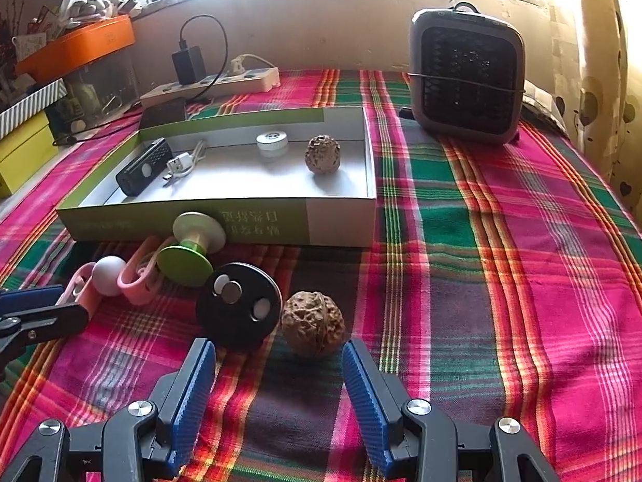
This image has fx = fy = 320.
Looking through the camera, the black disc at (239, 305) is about 15 centimetres away.
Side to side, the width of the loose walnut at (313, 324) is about 3 centimetres.
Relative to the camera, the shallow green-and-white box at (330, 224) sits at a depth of 18 centimetres.
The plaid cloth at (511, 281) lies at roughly 15 centimetres from the camera.
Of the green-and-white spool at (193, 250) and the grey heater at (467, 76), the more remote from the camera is the grey heater.
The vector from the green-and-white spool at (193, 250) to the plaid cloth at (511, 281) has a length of 18 centimetres.
